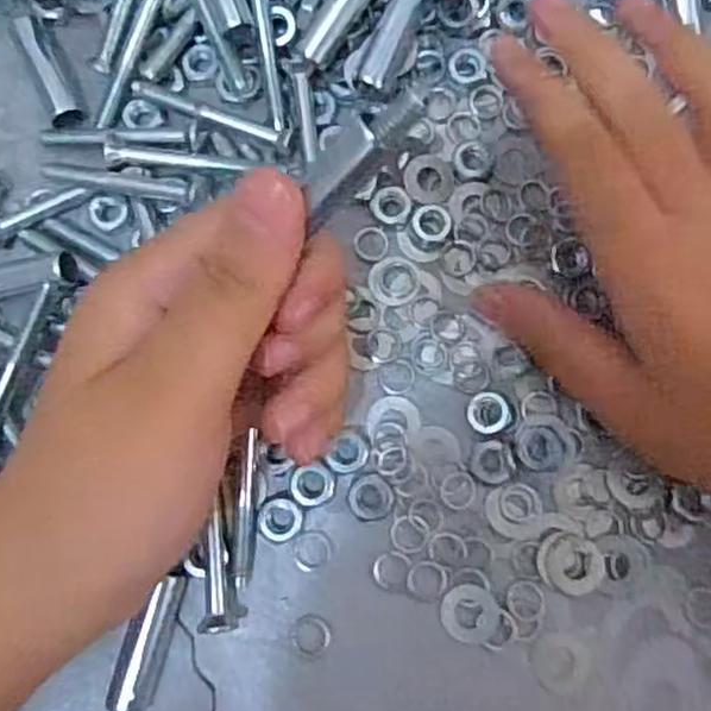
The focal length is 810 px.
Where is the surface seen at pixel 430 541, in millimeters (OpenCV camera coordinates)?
(22, 55, 242)

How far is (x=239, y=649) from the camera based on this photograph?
0.784 ft

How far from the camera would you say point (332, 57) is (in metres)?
0.255

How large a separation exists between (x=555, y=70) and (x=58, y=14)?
6.68 inches

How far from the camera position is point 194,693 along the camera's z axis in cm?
23.8

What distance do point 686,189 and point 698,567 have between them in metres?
0.111

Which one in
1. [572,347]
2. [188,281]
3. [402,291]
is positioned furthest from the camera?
[402,291]

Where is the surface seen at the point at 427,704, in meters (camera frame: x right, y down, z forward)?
(0.020, 0.099, 0.237)

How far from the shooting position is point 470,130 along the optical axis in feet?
0.864

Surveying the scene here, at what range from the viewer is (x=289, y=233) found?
6.64 inches

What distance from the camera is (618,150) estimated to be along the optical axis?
21.1cm

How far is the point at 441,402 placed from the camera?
9.82 inches

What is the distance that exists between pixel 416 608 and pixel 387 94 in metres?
0.161

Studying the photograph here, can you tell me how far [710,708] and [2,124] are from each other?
0.286m

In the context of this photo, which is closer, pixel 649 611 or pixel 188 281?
pixel 188 281

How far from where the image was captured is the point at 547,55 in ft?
0.719

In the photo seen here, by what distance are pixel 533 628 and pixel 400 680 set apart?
4.1 centimetres

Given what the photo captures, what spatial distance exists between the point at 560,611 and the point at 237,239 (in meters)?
0.148

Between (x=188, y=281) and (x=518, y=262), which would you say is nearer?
(x=188, y=281)

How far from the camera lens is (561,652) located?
0.781 ft

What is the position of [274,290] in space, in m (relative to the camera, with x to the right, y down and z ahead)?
(-0.017, -0.014, 0.170)

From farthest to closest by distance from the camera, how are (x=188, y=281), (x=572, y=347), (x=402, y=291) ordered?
(x=402, y=291), (x=572, y=347), (x=188, y=281)
